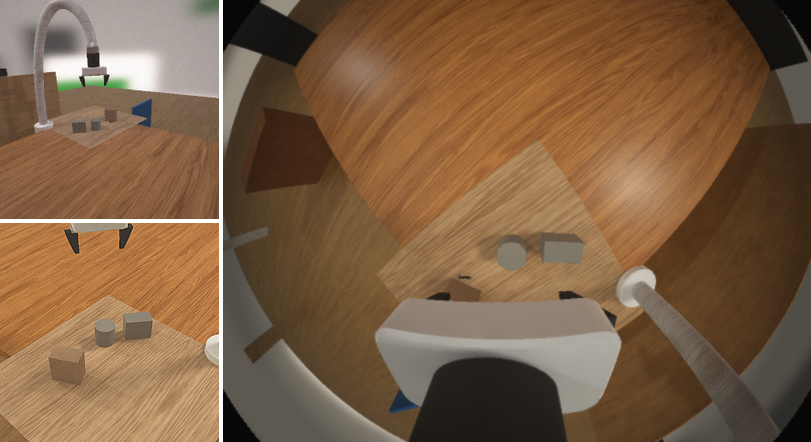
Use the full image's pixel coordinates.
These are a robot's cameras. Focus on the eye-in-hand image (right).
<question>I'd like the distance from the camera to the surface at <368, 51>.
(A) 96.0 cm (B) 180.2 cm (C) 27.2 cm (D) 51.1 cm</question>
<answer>C</answer>
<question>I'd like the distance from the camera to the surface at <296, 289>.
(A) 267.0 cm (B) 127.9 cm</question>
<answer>B</answer>
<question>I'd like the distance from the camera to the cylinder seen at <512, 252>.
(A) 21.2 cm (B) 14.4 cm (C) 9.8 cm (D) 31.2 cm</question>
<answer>D</answer>
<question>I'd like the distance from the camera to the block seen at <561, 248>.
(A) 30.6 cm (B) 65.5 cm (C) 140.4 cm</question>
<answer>A</answer>
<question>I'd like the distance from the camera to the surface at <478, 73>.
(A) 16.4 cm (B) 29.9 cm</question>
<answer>B</answer>
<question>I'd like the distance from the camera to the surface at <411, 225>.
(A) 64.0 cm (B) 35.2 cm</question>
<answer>B</answer>
